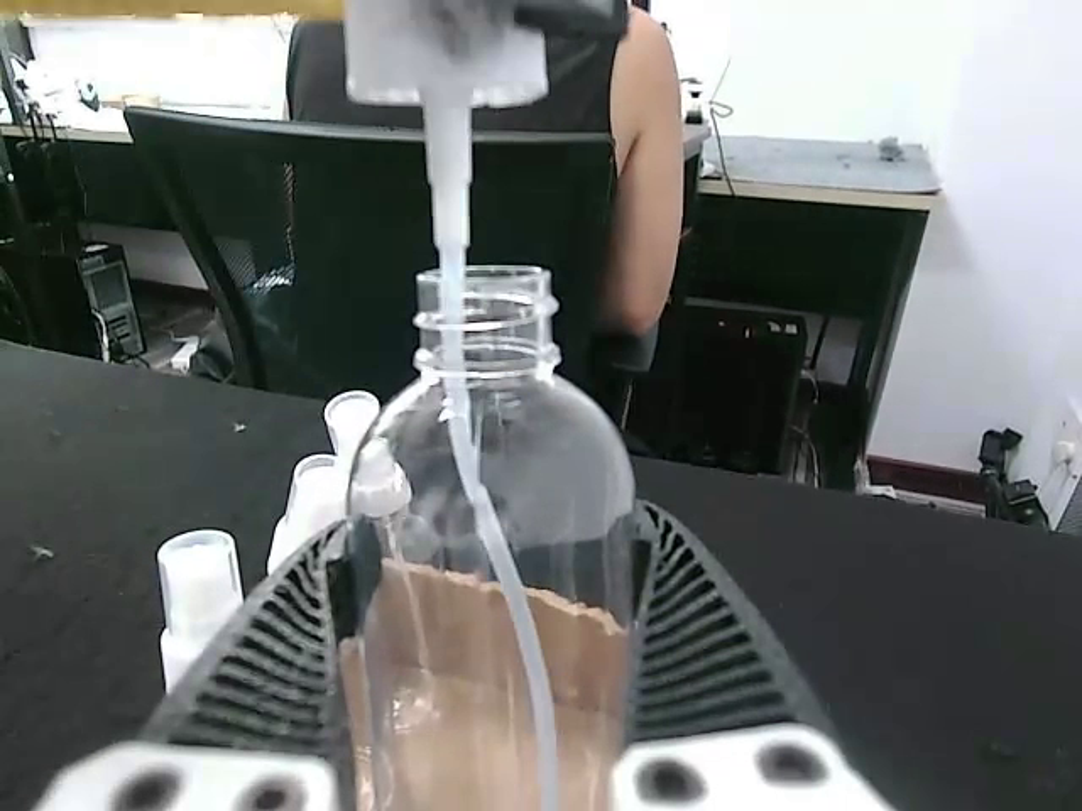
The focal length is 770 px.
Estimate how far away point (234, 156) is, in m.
0.701
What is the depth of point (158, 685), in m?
0.333
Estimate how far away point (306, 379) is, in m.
0.821
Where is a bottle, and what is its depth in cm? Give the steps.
Location: (452, 739)
Edge pixels: (354, 538), (629, 538)
Size in the image = 629 − 354 = 275 px
Physical size ≈ 4.1 cm
Distance from the camera = focal length × physical size ÷ size in the image = 770 × 4.1 ÷ 275 = 11.5 cm
